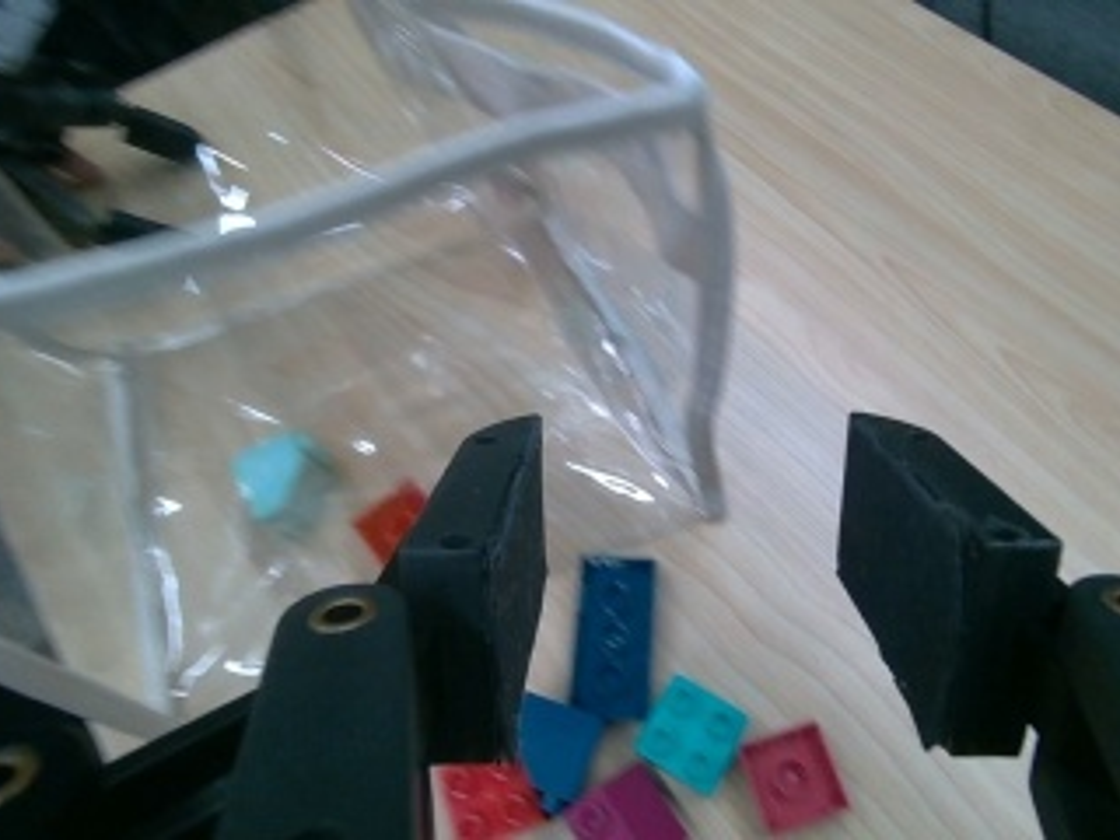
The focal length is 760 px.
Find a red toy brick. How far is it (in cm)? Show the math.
Location: (785, 761)
Edges: (754, 794), (832, 763)
Size in the image = sqrt((832 - 754)^2 + (794 - 763)^2) = 84 px
Real size ≈ 3.1 cm
Distance from the camera = focal length * real size / size in the image = 760 * 3.1 / 84 = 28.0 cm
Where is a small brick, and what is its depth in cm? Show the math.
Location: (614, 621)
Edges: (609, 719), (616, 558)
Size in the image = sqrt((616 - 609)^2 + (719 - 558)^2) = 161 px
Real size ≈ 6.2 cm
Distance from the camera = focal length * real size / size in the image = 760 * 6.2 / 161 = 29.3 cm
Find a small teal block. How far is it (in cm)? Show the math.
Location: (687, 743)
Edges: (652, 711), (733, 759)
Size in the image = sqrt((733 - 652)^2 + (759 - 711)^2) = 94 px
Real size ≈ 3.3 cm
Distance from the camera = focal length * real size / size in the image = 760 * 3.3 / 94 = 26.7 cm
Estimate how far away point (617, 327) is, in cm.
38.3
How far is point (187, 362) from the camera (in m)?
0.386
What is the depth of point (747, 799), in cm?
27.9
